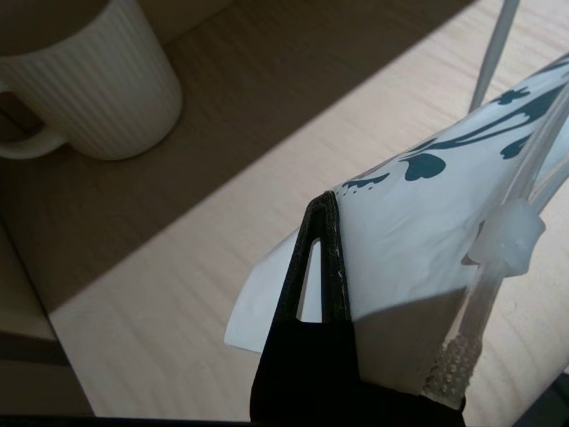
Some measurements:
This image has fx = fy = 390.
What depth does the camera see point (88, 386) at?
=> 21.5 cm.
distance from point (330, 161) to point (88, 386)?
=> 19.4 cm.
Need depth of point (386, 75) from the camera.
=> 28.0 cm.
